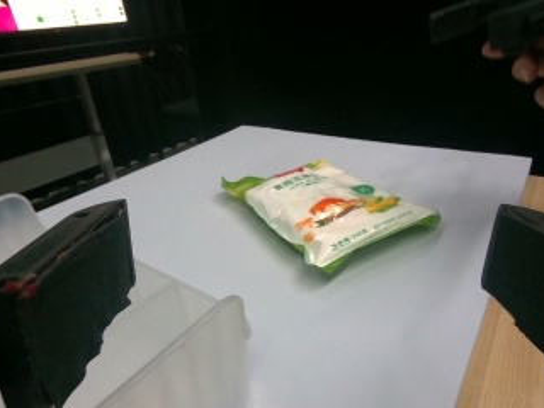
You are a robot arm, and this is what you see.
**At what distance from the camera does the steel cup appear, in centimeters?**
Not in the image

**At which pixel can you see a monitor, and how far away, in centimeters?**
(22, 16), 157.4 centimetres

